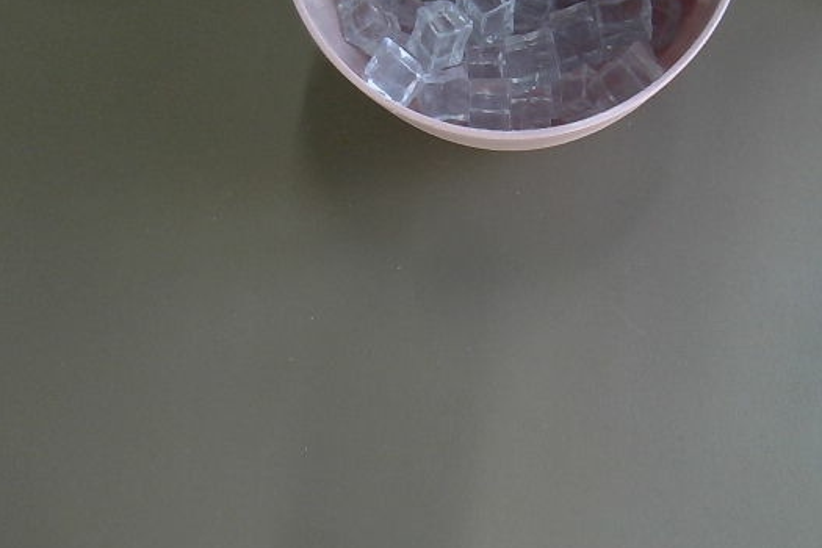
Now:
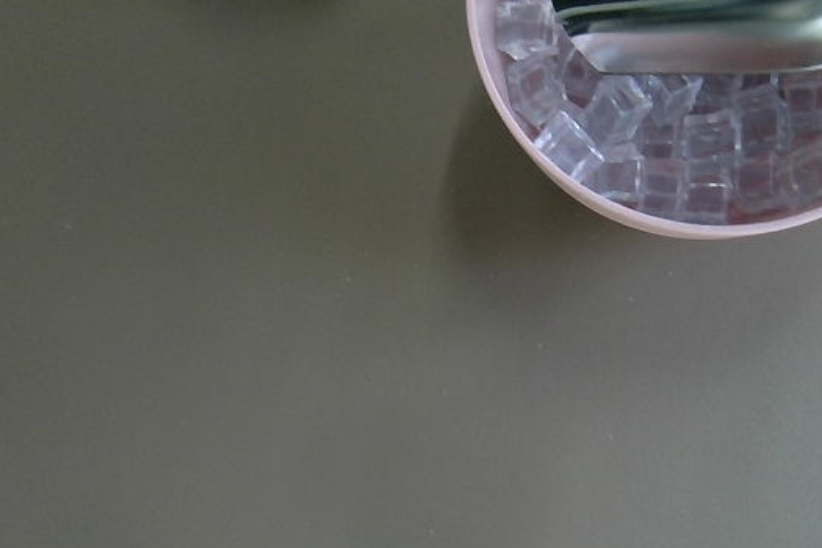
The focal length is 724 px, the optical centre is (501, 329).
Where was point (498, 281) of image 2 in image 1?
[357, 210]
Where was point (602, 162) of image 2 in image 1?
[426, 84]
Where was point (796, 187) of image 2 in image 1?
[612, 97]
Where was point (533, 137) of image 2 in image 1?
[362, 66]
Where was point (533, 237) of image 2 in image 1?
[387, 166]
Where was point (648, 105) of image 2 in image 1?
[468, 27]
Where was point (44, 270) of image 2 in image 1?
out of view
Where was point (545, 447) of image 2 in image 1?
[409, 362]
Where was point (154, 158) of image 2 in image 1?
[19, 115]
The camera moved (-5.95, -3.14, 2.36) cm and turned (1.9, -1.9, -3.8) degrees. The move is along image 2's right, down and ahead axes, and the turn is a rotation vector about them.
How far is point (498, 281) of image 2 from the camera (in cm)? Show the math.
In image 1: (357, 210)
Lens distortion: small
Corrected for the turn = (357, 210) rotated by (-1.9, 1.9, 3.8) degrees = (390, 227)
Parallax in x = 390 − 498 = -108 px
Pixels from centre = 390 − 501 = -111 px
Depth = (focal length × move right − pixels from centre × move ahead) ÷ parallax = (724 × (-5.95) − (-111) × 2.36) ÷ (-108) = (-4307.8 − (-261.96)) ÷ (-108) = -4045.84 ÷ (-108) = 37.5 cm
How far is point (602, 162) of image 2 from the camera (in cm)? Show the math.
In image 1: (426, 84)
Lens distortion: small
Corrected for the turn = (426, 84) rotated by (-1.9, 1.9, 3.8) degrees = (466, 107)
Parallax in x = 466 − 602 = -136 px
Pixels from centre = 466 − 501 = -35 px
Depth = (focal length × move right − pixels from centre × move ahead) ÷ parallax = (724 × (-5.95) − (-35) × 2.36) ÷ (-136) = (-4307.8 − (-82.6)) ÷ (-136) = -4225.2 ÷ (-136) = 31.1 cm
